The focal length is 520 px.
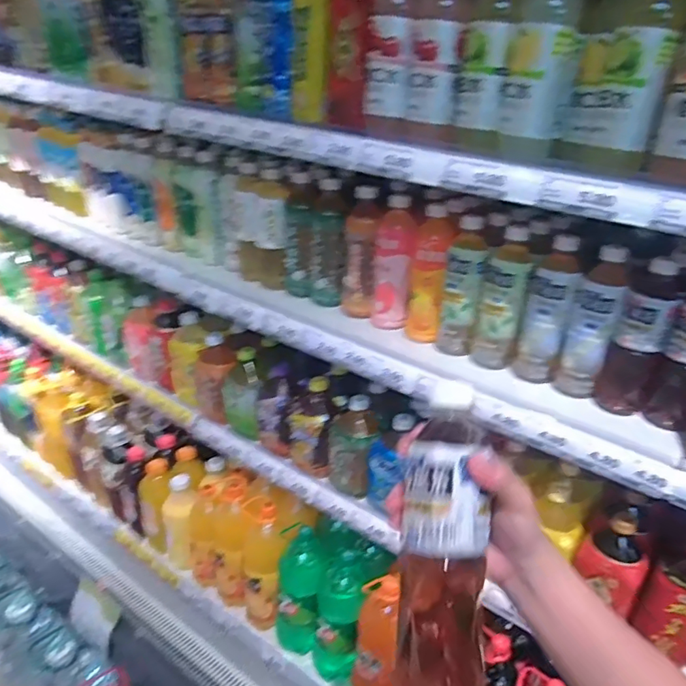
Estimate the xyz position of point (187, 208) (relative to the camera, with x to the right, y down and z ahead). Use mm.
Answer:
(-305, -261, 1144)

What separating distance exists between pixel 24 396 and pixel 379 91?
4.490 ft

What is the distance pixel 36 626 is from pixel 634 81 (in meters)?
1.58

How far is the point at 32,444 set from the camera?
165.9cm

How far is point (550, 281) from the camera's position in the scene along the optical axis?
0.70 m

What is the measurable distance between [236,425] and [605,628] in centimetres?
89.9

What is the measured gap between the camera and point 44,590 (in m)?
1.51

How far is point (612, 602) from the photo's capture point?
0.66m

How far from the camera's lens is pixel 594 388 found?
69.9 cm

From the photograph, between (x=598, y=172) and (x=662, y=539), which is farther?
(x=662, y=539)

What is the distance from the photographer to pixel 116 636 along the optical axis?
3.998 ft

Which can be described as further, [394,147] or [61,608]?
[61,608]

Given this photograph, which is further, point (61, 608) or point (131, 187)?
point (61, 608)

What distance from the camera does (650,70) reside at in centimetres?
52.9

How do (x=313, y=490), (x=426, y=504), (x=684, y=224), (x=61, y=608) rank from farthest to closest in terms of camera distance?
(x=61, y=608), (x=313, y=490), (x=684, y=224), (x=426, y=504)

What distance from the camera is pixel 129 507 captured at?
4.468ft

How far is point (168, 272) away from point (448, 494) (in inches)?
36.22

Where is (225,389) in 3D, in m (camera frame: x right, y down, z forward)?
(-0.241, 0.106, 1.132)

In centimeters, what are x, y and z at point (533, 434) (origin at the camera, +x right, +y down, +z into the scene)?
(25.9, 12.5, 67.3)

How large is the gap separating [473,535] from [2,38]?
4.643ft

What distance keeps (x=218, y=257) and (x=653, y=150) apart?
2.748ft

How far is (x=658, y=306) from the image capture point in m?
0.61

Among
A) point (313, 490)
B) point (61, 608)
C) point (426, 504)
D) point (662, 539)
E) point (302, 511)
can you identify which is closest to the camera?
point (426, 504)
